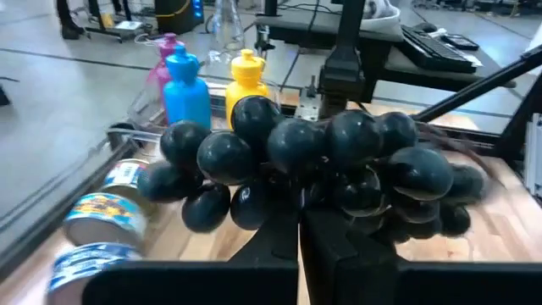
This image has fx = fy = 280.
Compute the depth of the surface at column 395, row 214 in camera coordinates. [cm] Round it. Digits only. 12
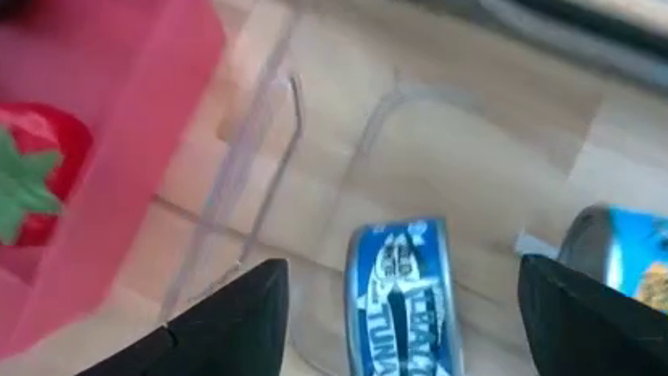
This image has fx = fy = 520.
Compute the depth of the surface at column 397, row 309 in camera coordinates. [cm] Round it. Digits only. 16
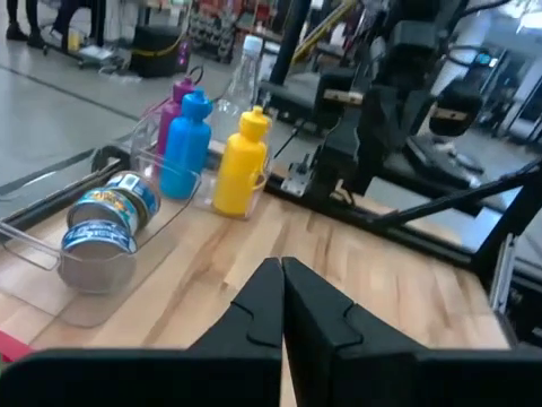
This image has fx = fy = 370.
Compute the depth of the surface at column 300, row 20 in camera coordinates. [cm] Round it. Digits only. 107
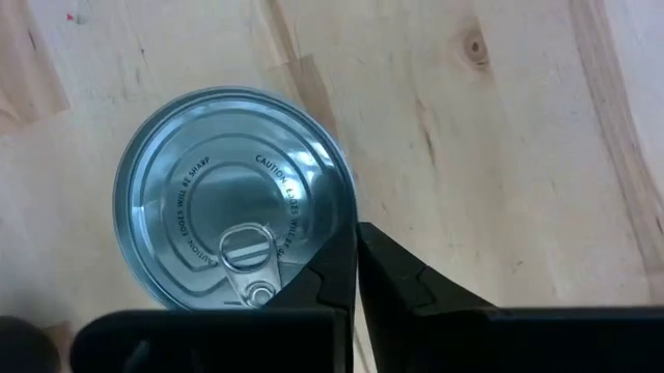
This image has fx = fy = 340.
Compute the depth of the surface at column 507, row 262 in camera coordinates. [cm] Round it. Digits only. 14
